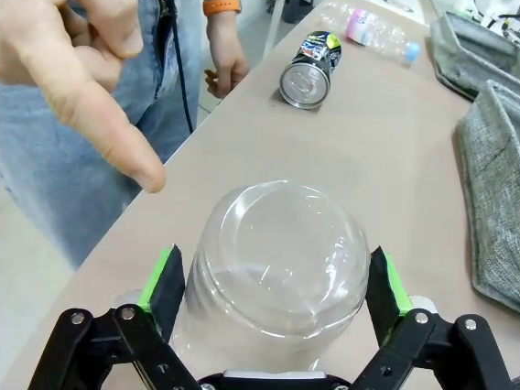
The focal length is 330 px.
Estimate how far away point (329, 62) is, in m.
0.36
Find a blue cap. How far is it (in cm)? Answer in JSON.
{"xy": [413, 51], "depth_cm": 46.1}
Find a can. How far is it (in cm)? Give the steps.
Location: (305, 81)
Edges: (292, 59), (330, 78)
Apparent size = √((330 - 292)² + (78 - 59)²) = 42 px
Real size ≈ 4.2 cm
Depth = focal length · real size / apparent size = 330 · 4.2 / 42 = 33.0 cm
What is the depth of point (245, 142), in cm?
29.3
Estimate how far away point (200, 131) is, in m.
0.29
